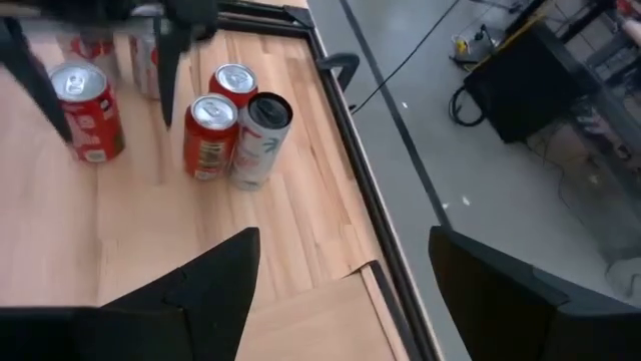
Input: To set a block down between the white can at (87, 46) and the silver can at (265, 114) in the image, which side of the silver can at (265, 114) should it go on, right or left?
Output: left
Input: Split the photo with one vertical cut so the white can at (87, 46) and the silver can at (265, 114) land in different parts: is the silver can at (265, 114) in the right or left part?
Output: right
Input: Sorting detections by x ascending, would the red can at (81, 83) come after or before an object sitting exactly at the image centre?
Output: before
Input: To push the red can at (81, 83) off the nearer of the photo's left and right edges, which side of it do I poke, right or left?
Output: right
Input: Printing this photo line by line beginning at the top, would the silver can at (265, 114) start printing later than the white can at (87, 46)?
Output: yes
